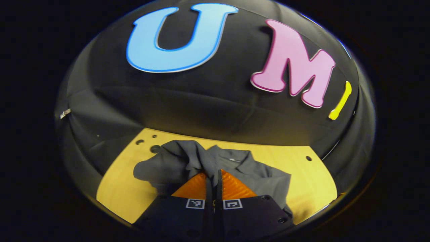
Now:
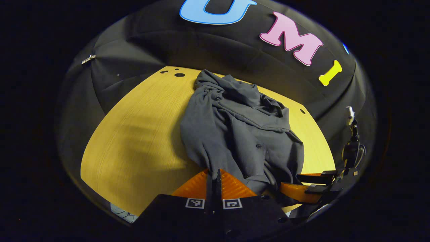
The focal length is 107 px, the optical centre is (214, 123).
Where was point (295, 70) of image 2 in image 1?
[301, 118]
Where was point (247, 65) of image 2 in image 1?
[238, 127]
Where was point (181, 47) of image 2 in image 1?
[148, 109]
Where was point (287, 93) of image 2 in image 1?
[291, 144]
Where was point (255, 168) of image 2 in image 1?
out of view
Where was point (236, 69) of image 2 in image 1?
[223, 132]
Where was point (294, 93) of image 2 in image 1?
[300, 141]
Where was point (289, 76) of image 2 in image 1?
[294, 128]
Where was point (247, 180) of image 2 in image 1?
out of view
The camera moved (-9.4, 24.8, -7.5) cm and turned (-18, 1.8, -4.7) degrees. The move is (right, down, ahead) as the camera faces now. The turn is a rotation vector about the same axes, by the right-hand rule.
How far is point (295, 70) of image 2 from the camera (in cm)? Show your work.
Match in image 1: (301, 118)
Lens distortion: too large to triangulate
Estimated depth: about 41.3 cm
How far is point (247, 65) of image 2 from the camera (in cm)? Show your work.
Match in image 1: (238, 127)
Lens distortion: too large to triangulate
Estimated depth: about 48.2 cm
